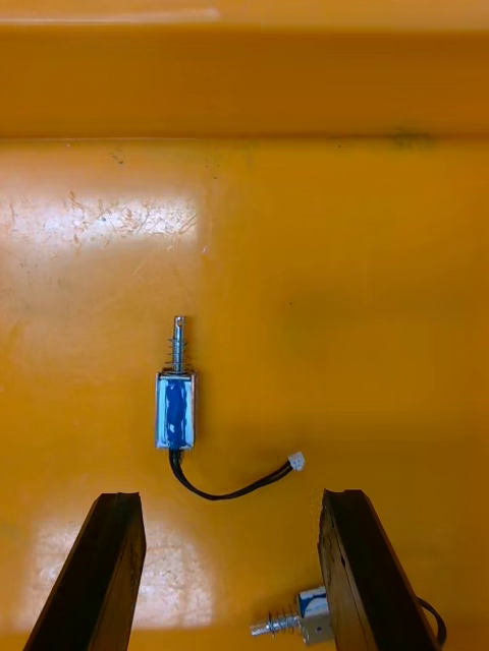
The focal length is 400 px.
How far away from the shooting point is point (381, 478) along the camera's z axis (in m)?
0.178

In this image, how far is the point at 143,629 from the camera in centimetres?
18.2

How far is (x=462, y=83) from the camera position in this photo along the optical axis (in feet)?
0.399

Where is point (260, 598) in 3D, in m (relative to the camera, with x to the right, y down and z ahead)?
(0.012, 0.130, 0.182)

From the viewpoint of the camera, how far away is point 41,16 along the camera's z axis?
0.094 meters

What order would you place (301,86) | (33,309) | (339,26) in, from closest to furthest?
(339,26), (301,86), (33,309)

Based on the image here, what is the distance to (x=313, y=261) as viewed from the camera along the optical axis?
169 mm

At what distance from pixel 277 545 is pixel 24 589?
4.57 inches

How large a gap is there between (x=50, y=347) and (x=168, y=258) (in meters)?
0.063

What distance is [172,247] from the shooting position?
0.548 feet

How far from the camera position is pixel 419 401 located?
176 millimetres

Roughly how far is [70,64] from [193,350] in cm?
10.8

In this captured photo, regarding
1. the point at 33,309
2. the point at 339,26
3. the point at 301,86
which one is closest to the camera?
the point at 339,26

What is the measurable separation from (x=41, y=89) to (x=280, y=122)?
0.269 ft

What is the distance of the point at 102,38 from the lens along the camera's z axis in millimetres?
99

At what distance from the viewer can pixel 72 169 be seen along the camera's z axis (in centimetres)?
16.3

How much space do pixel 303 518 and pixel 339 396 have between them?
0.058 meters

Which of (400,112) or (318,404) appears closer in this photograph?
(400,112)

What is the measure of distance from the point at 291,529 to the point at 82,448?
100 millimetres

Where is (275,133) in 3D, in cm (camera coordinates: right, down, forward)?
(1.6, -7.4, 16.1)

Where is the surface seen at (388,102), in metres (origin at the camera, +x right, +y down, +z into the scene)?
(0.052, -0.072, 0.133)

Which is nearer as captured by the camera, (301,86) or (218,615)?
(301,86)
